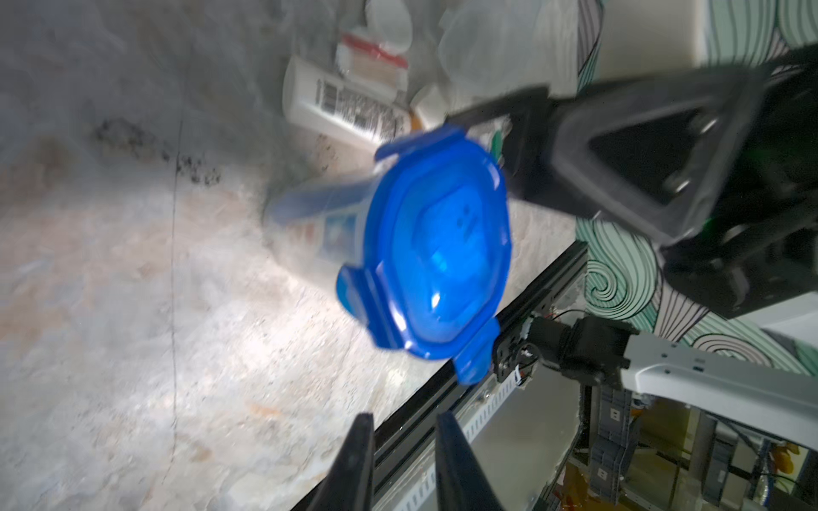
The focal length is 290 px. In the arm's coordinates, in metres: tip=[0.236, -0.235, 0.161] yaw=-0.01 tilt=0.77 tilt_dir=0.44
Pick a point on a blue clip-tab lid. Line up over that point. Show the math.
Blue clip-tab lid: at (437, 247)
Going straight down, the gripper lands at: (264, 308)
Gap right in the picture ≈ 0.025 m
Gap up in the picture ≈ 0.052 m
Picture right, in the arm's axes = (cos(yaw), sin(yaw)) = (cos(-0.01), sin(-0.01)) = (1.000, -0.010)
Picture up, in the arm's axes = (-sin(yaw), cos(yaw)) = (0.010, 1.000)
Move = gap right × picture right + gap up × picture up = 0.025 × (1.000, -0.010) + 0.052 × (0.010, 1.000) = (0.026, 0.052) m
Target = tip + move = (0.236, -0.235) + (0.026, 0.052) = (0.262, -0.183) m
Length of the move = √(0.026² + 0.052²) = 0.058 m
Already lined up (within 0.02 m)? 0.058 ≥ 0.02, so no
